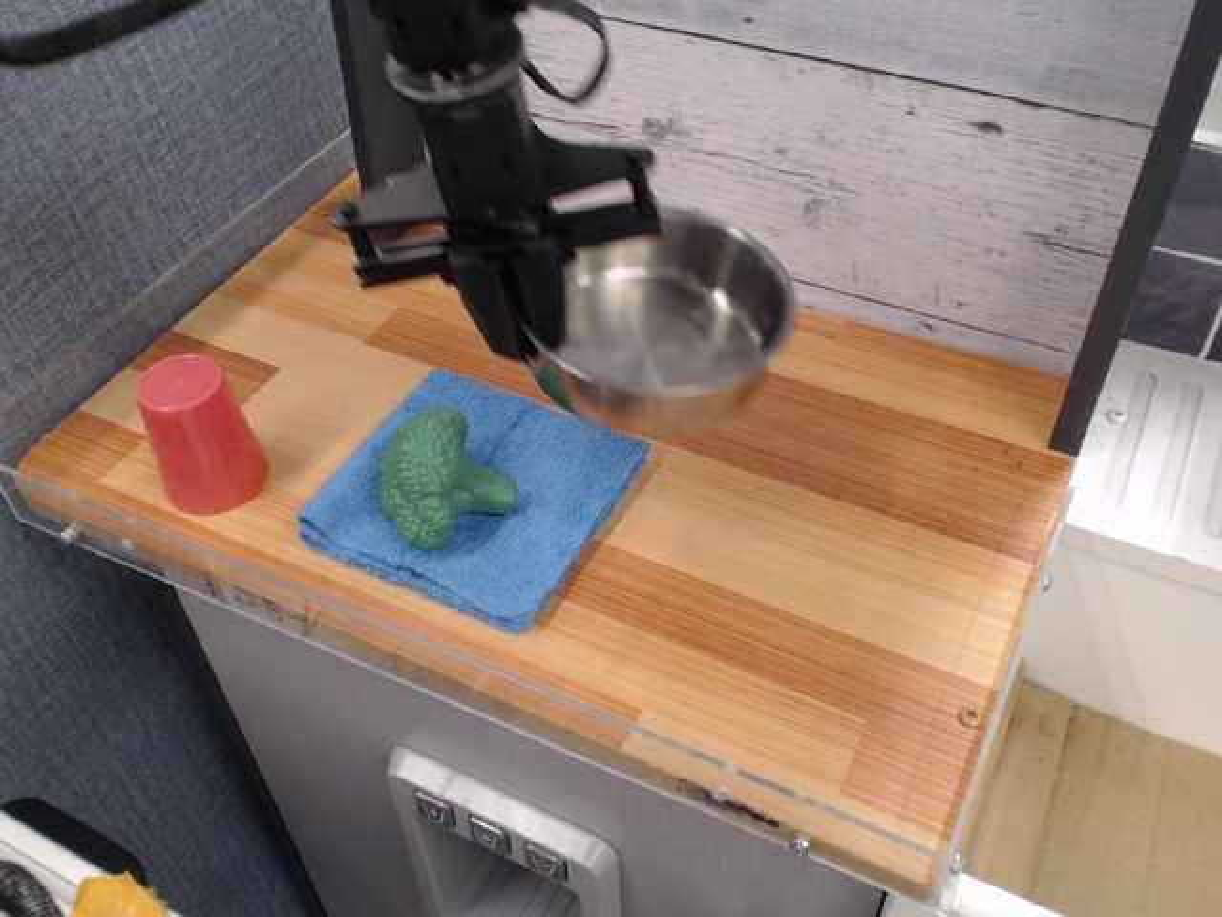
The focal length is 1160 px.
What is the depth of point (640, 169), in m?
0.36
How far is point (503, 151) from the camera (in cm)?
34.2
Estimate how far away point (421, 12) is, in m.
0.31
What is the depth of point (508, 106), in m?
0.33
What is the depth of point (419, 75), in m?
0.32
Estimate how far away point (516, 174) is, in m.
0.35
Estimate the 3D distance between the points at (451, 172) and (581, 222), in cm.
4.7
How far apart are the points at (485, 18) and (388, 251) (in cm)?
9.1
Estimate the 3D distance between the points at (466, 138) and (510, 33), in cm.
3.2
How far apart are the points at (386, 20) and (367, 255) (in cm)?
8.3
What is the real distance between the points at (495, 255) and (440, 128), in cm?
5.4
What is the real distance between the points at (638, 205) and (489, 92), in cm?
7.1
